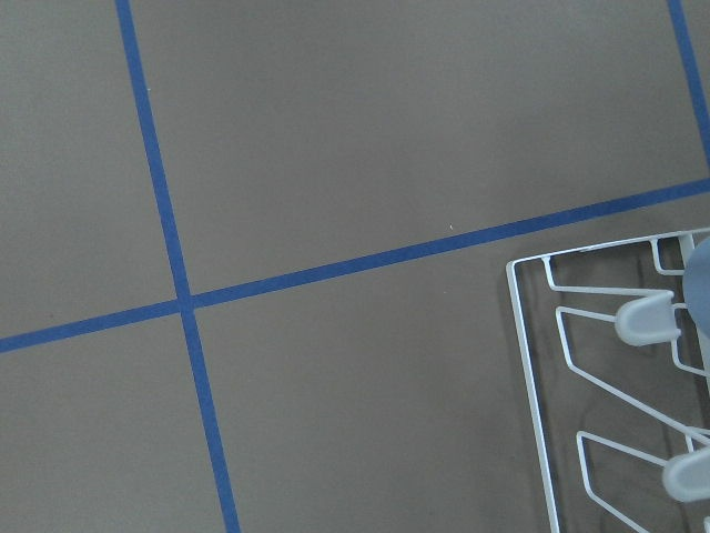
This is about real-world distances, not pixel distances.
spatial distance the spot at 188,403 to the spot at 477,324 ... 220 millimeters
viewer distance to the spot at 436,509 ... 374 millimeters
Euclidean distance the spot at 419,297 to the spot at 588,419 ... 152 millimeters
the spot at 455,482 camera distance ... 374 millimeters
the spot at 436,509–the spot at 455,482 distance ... 24 millimeters
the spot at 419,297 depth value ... 379 millimeters
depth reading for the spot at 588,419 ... 375 millimeters
